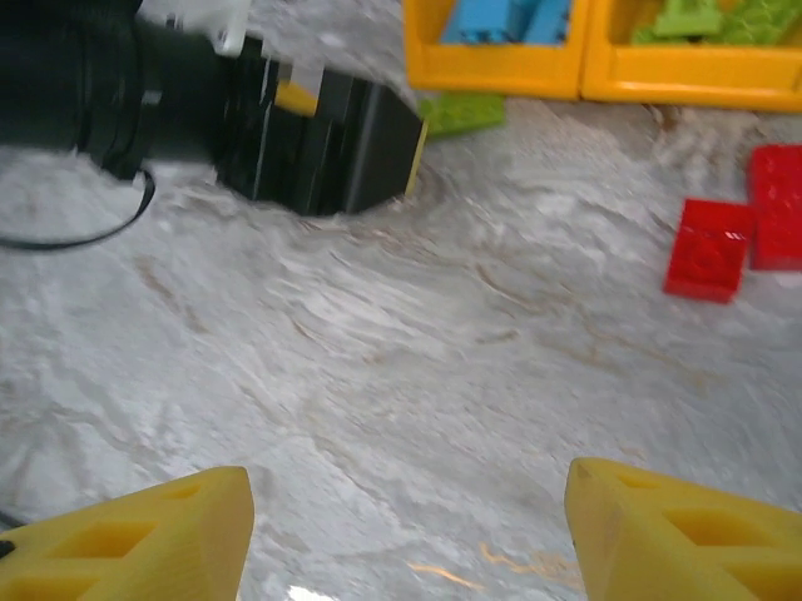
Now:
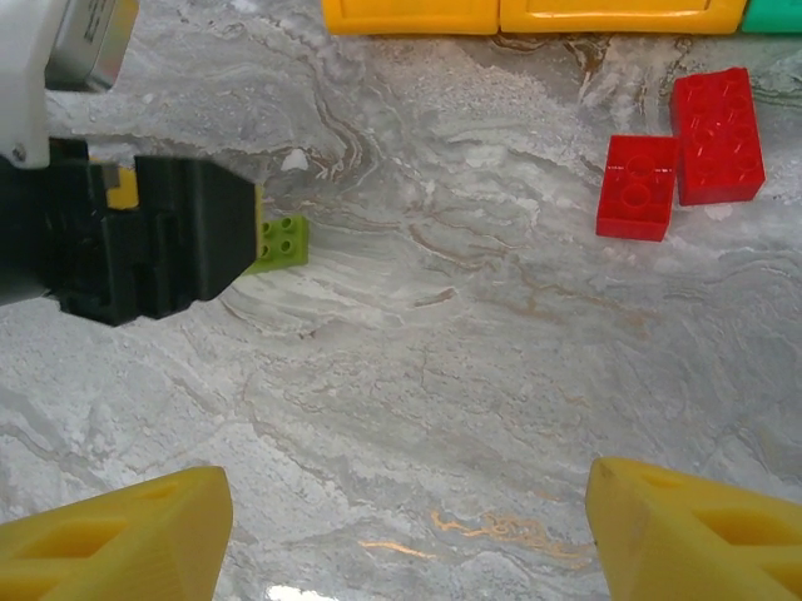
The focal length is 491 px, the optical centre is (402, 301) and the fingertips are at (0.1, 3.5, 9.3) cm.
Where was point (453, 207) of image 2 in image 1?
[521, 251]
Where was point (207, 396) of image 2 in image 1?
[272, 407]
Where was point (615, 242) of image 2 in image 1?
[681, 300]
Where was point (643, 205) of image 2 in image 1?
[713, 268]
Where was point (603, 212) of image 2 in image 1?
[672, 270]
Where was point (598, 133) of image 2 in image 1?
[670, 191]
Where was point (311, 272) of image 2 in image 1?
[379, 299]
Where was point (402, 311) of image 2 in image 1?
[465, 346]
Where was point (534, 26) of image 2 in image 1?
[615, 95]
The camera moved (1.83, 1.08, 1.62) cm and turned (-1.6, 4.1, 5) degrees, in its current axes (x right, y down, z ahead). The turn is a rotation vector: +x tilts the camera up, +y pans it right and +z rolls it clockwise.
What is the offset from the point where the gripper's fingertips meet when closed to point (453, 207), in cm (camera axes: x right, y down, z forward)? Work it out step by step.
Match in image 1: (521, 251)
Lens distortion: small
With the camera's turn undone = (521, 251) rotated by (1.6, -4.1, -5) degrees = (479, 229)
Disparity in x = 479 − 453 = 26 px
Pixels from centre = 479 − 402 = 77 px
Depth = (focal length × move right − pixels from centre × move ahead) / disparity = (491 × 1.83 − 77 × 1.62) / 26 = (898.53 − 124.74) / 26 = 773.79 / 26 = 29.8 cm
Right of the camera = (x − centre x) × depth / focal length = (453 − 402) × 29.8 / 491 = 3.1 cm
Down from the camera = (y − centre y) × depth / focal length = (207 − 301) × 29.8 / 491 = -5.7 cm
From the fingertips = (right, down, depth) − fingertips = (3.1, -5.7, 29.8) − (0.1, 3.5, 9.3) = (3.0, -9.2, 20.5) cm
Would the fingertips close on that exact spot? no
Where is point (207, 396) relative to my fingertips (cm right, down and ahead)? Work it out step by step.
Match in image 1: (272, 407)
Lens distortion: small
With the camera's turn undone = (272, 407) rotated by (1.6, -4.1, -5) degrees = (244, 407)
Disparity in x = 244 − 207 = 37 px
Pixels from centre = 244 − 402 = -158 px
Depth = (focal length × move right − pixels from centre × move ahead) / disparity = (491 × 1.83 − (-158) × 1.62) / 37 = (898.53 − (-255.96)) / 37 = 1154.49 / 37 = 31.2 cm
Right of the camera = (x − centre x) × depth / focal length = (207 − 402) × 31.2 / 491 = -12.4 cm
Down from the camera = (y − centre y) × depth / focal length = (396 − 301) × 31.2 / 491 = 6.0 cm
From the fingertips = (right, down, depth) − fingertips = (-12.4, 6.0, 31.2) − (0.1, 3.5, 9.3) = (-12.5, 2.5, 21.9) cm
Would the fingertips close on that exact spot? no
